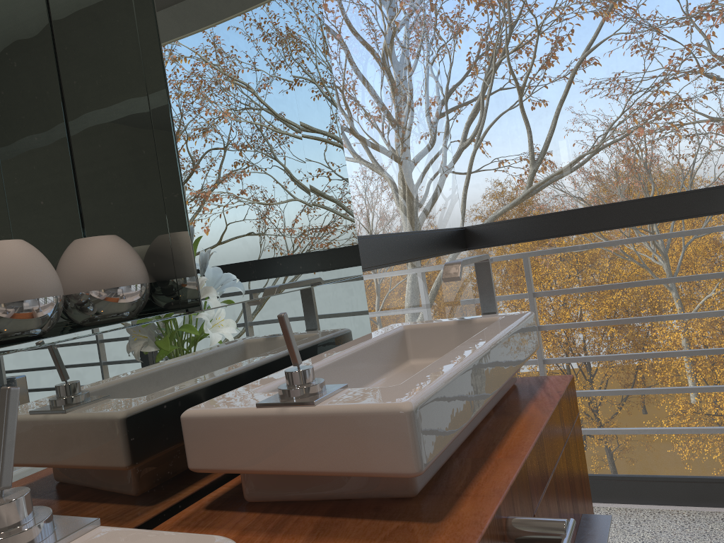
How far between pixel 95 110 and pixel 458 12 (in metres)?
17.7

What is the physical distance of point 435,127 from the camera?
46.8ft

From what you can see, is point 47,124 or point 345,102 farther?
point 345,102

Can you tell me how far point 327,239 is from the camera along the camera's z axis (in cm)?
142

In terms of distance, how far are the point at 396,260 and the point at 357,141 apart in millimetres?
2089

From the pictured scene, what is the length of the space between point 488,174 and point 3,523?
4.56 meters

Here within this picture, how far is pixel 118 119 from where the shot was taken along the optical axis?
1.04 meters

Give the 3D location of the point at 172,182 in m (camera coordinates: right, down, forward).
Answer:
(-0.30, -0.13, 1.00)

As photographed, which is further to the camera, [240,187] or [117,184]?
[240,187]

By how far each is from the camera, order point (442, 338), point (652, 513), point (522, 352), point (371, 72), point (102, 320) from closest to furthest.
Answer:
point (102, 320) → point (522, 352) → point (442, 338) → point (652, 513) → point (371, 72)

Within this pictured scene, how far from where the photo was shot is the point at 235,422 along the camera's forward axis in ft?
2.70

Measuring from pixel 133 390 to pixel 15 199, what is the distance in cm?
38

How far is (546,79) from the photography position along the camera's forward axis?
4527 mm

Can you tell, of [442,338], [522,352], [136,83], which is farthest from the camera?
[442,338]

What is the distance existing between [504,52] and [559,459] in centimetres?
1628

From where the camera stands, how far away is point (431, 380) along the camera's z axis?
82 centimetres

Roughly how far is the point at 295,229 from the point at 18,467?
27.0 inches

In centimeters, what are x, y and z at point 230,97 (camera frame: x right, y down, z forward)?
(-24, -30, 113)

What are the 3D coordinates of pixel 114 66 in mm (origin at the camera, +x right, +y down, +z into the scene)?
(-407, -328, 1032)

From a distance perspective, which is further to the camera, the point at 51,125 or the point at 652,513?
the point at 652,513

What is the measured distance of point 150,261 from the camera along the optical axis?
103cm

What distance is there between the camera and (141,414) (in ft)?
2.89

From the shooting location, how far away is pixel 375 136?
3839 mm
